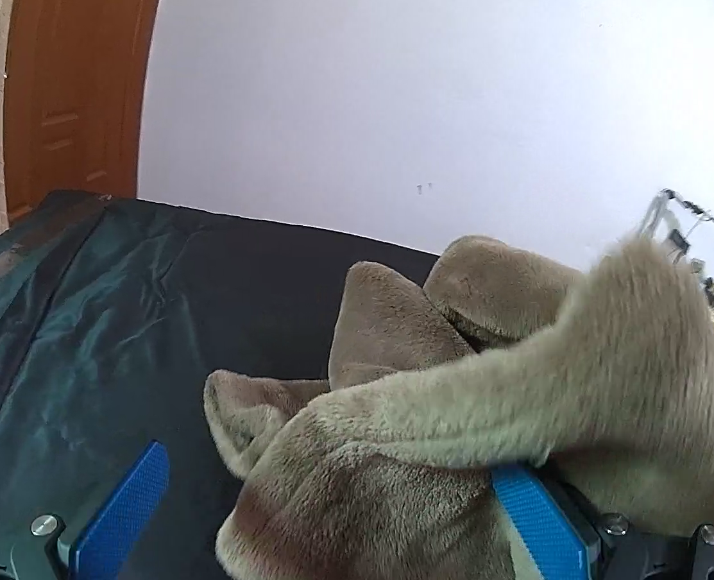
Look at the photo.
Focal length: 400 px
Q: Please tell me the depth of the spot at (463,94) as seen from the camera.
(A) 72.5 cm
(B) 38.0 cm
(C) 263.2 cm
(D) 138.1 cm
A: (D)
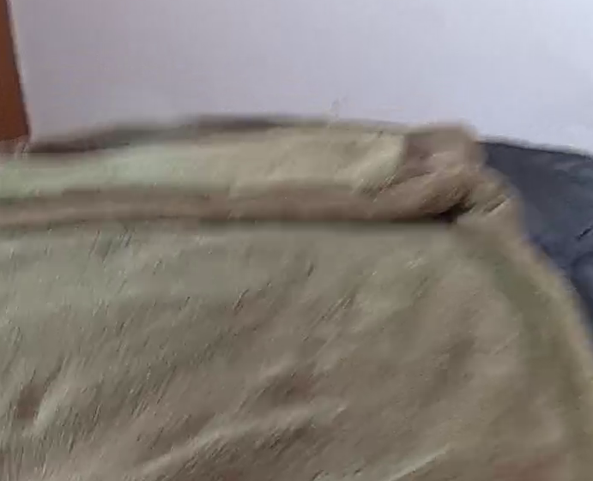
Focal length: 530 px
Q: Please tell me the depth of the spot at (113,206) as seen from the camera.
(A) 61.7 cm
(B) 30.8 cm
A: (B)
